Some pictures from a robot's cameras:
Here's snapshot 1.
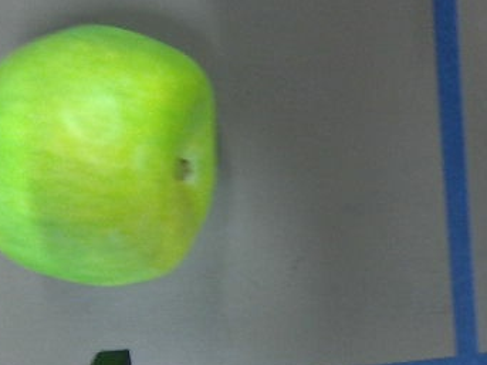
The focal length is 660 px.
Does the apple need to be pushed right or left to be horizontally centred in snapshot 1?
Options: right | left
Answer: right
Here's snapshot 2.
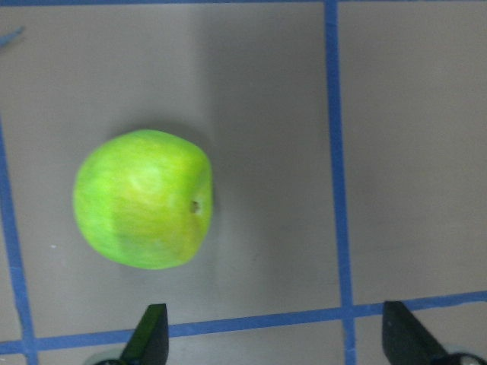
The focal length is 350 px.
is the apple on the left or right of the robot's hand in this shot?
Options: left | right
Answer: left
